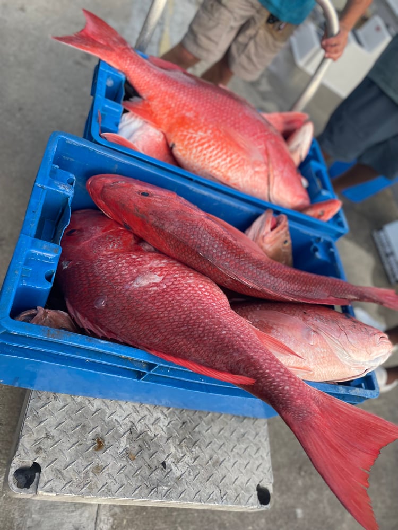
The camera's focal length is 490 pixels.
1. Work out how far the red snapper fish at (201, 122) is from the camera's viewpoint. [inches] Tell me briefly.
The camera is separated from the red snapper fish at (201, 122) by 44.0 in.
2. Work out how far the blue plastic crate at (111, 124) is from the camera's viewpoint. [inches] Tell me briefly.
The camera is separated from the blue plastic crate at (111, 124) by 40.7 in.
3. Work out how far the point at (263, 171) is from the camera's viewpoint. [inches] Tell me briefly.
The camera is separated from the point at (263, 171) by 46.3 in.
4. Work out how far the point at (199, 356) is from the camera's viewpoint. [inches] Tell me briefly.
The camera is separated from the point at (199, 356) by 30.9 in.
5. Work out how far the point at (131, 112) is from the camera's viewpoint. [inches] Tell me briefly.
The camera is separated from the point at (131, 112) by 44.0 in.
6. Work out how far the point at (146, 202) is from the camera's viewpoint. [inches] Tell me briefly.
The camera is separated from the point at (146, 202) by 35.3 in.
